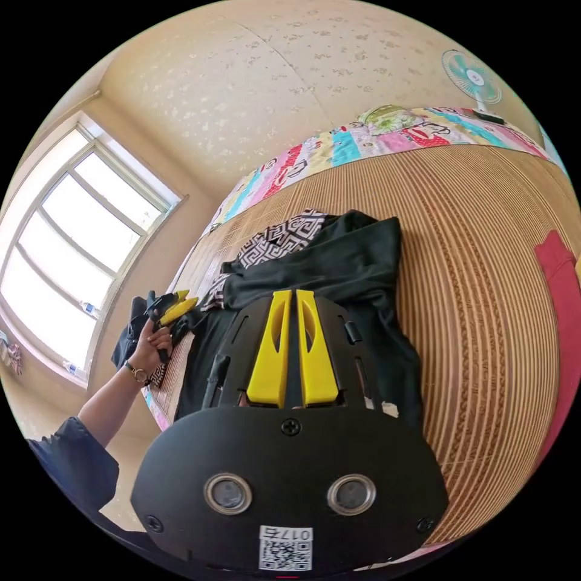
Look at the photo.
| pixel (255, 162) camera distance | 114 cm |
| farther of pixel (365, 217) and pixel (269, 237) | pixel (269, 237) |
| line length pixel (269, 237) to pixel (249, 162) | 126 cm |
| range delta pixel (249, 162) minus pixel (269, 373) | 108 cm |
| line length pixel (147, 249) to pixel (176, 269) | 30 cm |
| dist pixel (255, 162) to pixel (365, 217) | 137 cm |
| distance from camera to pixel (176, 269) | 121 cm |
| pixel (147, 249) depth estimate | 105 cm |
